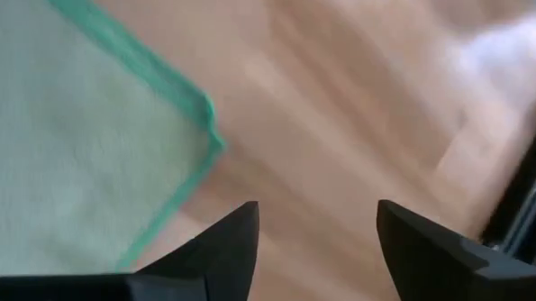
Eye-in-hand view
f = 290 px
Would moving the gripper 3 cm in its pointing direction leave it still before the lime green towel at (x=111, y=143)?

Yes

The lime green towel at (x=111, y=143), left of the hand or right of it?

Left

